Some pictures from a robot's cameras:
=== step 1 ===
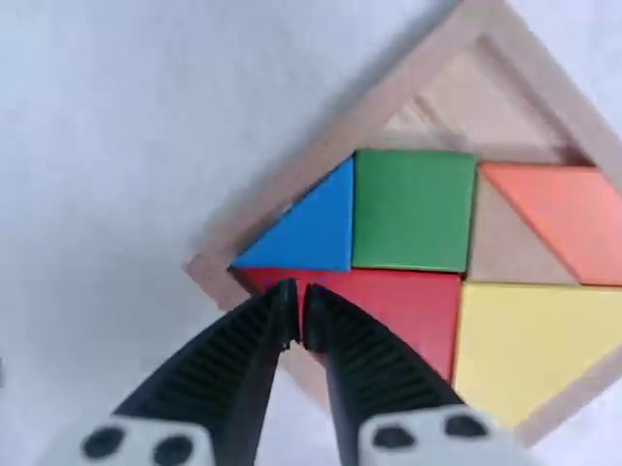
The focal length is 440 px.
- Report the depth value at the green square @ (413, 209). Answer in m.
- 0.126 meters
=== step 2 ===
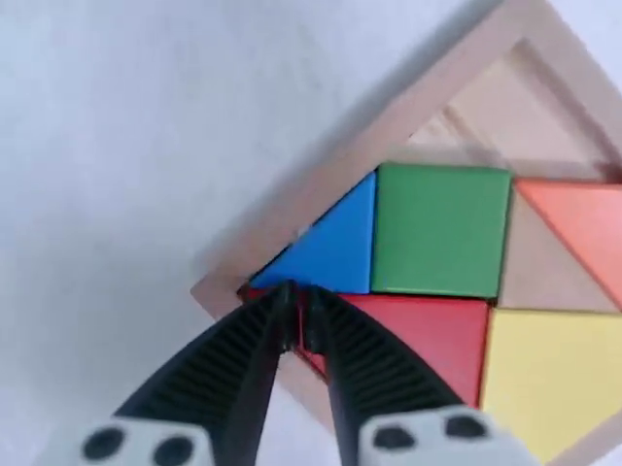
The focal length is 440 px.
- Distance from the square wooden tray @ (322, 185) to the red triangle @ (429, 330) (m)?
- 0.050 meters
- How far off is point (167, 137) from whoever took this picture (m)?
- 0.123 meters
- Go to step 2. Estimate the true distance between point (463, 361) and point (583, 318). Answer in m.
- 0.034 meters
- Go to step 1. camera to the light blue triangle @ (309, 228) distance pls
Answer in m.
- 0.128 meters
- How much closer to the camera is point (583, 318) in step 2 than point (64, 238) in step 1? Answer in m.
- 0.020 meters
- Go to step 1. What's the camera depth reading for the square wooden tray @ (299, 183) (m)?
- 0.128 meters
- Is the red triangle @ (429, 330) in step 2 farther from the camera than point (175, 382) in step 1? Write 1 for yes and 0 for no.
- 1
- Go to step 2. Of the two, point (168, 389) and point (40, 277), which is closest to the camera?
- point (168, 389)
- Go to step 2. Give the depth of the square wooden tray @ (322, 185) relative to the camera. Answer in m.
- 0.117 meters
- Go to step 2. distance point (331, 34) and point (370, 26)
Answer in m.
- 0.010 meters
